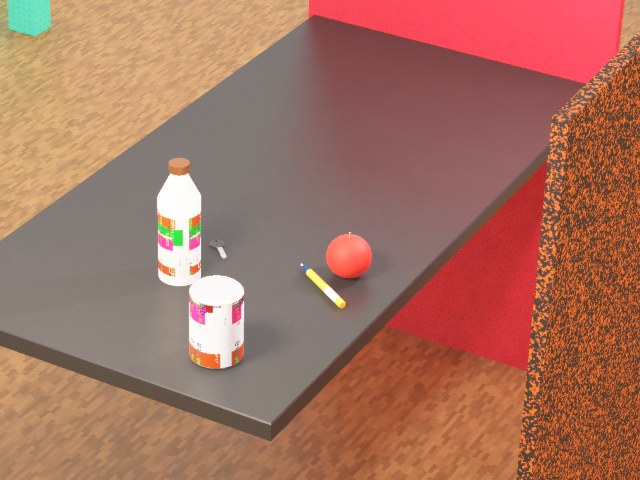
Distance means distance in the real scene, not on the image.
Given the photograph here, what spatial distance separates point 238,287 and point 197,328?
78mm

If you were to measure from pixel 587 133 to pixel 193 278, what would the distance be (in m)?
0.837

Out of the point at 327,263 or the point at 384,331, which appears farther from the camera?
the point at 384,331

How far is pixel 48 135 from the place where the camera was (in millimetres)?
4706

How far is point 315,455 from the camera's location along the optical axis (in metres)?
3.675

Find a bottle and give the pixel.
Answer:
(179, 227)

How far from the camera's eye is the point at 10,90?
490.0 centimetres

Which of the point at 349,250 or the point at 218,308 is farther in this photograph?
the point at 349,250

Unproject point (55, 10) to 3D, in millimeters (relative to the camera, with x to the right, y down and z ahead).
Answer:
(-688, -597, 5307)

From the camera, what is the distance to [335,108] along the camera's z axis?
11.394ft

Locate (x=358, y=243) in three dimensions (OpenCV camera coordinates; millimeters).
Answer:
(56, 5, 2971)

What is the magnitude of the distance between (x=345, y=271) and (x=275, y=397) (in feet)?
1.003

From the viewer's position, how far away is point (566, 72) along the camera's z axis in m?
3.595

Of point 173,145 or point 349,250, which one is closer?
point 349,250

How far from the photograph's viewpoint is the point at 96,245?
10.031 ft

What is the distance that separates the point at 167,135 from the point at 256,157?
0.538 ft

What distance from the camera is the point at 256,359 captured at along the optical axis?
2.807 meters

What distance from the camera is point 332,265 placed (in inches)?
117.11
